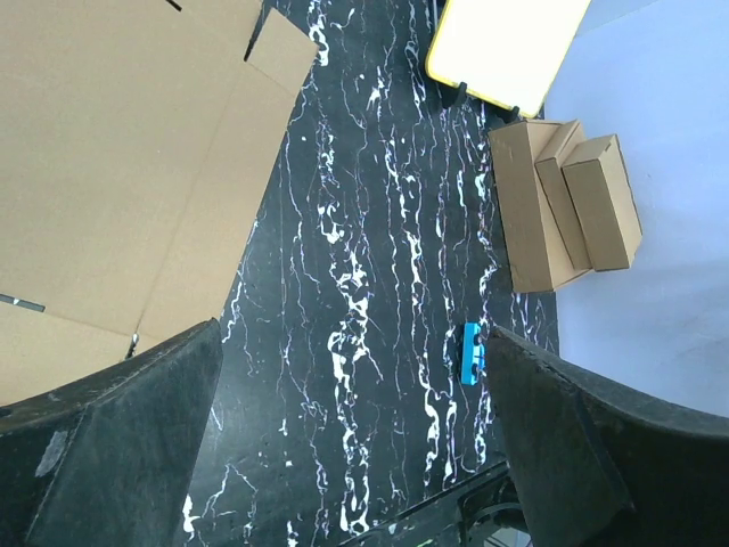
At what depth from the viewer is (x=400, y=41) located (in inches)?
22.30

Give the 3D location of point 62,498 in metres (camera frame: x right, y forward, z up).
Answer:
(-0.046, 0.070, -0.035)

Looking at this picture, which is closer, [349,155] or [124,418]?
[124,418]

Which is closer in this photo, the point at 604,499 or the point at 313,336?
the point at 604,499

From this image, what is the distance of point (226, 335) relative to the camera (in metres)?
0.382

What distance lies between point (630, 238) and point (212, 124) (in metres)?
0.621

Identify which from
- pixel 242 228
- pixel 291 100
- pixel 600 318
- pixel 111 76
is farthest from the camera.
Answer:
pixel 600 318

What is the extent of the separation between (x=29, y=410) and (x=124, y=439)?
1.8 cm

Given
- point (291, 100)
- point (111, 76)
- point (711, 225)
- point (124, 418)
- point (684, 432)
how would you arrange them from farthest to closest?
point (711, 225) > point (291, 100) > point (111, 76) > point (124, 418) > point (684, 432)

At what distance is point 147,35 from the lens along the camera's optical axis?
0.341m

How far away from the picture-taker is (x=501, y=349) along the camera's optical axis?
0.425 feet

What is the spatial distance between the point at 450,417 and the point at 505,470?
16.0 cm

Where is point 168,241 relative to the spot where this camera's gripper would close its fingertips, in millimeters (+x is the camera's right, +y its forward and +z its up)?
(-146, 199, 47)

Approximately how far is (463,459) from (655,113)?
664mm

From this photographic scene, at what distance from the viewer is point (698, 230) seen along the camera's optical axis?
0.706 metres

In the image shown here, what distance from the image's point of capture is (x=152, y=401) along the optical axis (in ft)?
0.326

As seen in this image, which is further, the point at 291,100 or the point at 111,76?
the point at 291,100

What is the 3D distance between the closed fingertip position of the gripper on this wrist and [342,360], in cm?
32.5

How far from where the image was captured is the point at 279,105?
0.417m

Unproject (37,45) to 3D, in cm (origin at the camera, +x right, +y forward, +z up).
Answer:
(-21.2, 29.3, 15.4)

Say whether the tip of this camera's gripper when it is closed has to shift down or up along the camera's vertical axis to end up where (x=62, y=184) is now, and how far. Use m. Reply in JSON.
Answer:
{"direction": "up", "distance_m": 0.082}

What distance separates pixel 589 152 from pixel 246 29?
0.503 metres

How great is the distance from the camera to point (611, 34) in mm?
815

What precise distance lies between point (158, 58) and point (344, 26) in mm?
238

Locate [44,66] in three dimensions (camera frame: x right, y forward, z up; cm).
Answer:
(-20.8, 29.5, 14.0)

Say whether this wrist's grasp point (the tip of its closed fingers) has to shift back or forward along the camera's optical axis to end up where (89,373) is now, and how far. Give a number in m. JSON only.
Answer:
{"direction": "forward", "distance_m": 0.159}

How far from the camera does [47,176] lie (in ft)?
0.970
